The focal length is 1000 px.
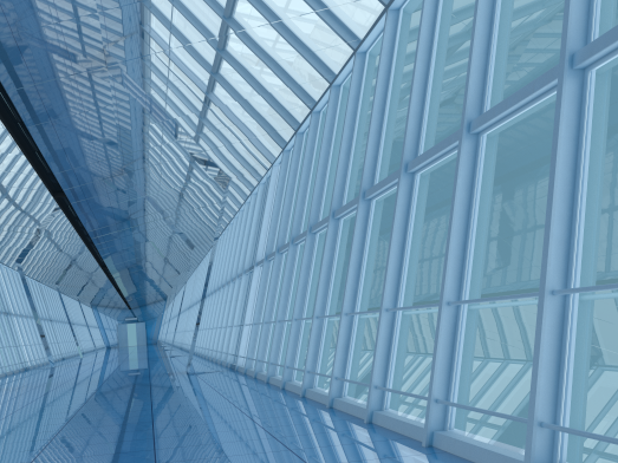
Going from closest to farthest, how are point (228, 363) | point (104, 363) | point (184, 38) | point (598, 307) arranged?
point (184, 38), point (228, 363), point (598, 307), point (104, 363)

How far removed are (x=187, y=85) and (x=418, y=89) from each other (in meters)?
4.08

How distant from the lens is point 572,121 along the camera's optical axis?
5998mm

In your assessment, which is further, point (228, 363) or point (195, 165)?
point (228, 363)

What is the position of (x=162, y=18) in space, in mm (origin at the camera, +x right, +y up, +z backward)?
(-1451, 2093, -9783)

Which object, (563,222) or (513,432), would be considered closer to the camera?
(563,222)

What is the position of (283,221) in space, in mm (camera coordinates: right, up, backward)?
(-508, 223, -19867)

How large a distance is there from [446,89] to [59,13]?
2146 cm

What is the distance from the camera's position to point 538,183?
98.2 feet

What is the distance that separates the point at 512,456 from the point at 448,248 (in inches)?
78.8

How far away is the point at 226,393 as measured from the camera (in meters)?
15.6

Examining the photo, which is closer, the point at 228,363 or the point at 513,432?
the point at 228,363

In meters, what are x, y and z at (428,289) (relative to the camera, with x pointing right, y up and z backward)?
(2.60, -1.18, -23.45)

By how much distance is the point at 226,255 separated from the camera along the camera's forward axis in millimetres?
24150

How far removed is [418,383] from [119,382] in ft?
20.9

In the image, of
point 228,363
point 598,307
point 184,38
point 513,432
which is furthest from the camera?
point 598,307

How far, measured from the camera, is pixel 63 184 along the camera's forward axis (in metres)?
17.9

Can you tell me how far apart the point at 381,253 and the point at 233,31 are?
12.6 m

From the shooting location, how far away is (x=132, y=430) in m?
10.9

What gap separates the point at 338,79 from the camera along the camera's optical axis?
51.6ft

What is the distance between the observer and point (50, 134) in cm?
1348

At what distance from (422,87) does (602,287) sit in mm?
5115

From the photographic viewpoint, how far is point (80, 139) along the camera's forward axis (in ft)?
47.5
